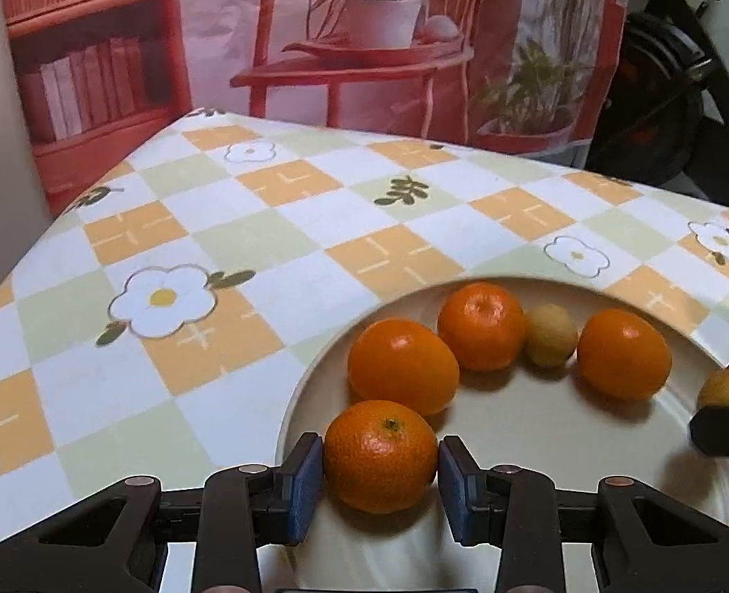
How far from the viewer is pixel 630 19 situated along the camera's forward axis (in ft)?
3.517

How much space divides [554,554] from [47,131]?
25.99 inches

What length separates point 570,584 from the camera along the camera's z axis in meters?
0.139

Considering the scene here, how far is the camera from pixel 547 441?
18.8 centimetres

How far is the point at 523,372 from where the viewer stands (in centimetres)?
21.4

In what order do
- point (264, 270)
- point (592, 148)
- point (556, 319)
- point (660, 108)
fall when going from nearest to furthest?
point (556, 319) → point (264, 270) → point (660, 108) → point (592, 148)

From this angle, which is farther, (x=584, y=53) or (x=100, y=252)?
(x=584, y=53)

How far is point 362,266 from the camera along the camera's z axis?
27.5cm

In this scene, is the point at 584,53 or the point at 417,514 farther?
the point at 584,53

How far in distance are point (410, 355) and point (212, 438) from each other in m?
0.082

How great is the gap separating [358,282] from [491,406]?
97 mm

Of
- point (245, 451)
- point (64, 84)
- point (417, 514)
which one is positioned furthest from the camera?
point (64, 84)

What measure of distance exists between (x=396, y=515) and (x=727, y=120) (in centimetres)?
128.9

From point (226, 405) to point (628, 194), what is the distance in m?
0.348

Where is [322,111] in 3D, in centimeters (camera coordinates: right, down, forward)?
(-6.4, -28.4, 76.1)

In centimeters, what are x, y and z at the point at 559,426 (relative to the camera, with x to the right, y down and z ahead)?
(7.9, 5.2, 19.4)

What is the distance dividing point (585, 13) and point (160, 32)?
883mm

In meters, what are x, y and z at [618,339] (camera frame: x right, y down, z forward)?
(0.103, 0.017, 0.192)

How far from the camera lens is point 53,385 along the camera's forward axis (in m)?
0.199

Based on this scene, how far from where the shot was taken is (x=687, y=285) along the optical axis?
285 mm

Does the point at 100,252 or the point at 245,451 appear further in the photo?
the point at 100,252

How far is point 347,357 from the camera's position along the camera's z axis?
0.193 m

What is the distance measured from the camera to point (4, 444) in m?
0.172
